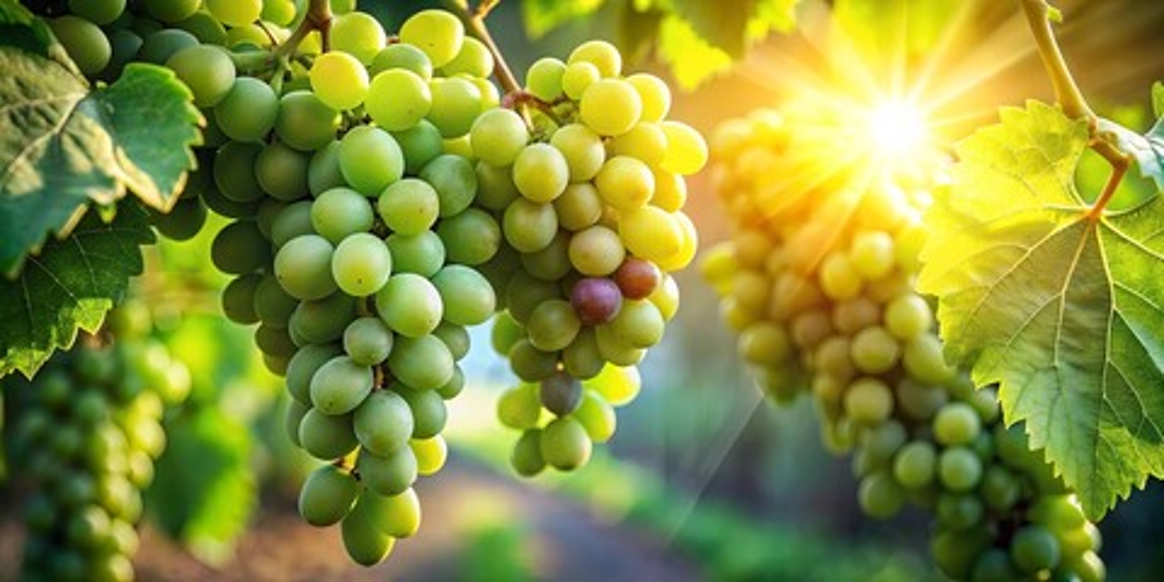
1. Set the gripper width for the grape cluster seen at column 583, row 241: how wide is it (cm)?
5.4 centimetres
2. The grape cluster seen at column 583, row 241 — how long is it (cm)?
12.3 centimetres
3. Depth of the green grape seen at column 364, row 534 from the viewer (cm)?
52.3 centimetres
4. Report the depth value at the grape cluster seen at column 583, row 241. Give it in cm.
52.7 centimetres
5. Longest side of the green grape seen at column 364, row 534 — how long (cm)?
1.9 centimetres
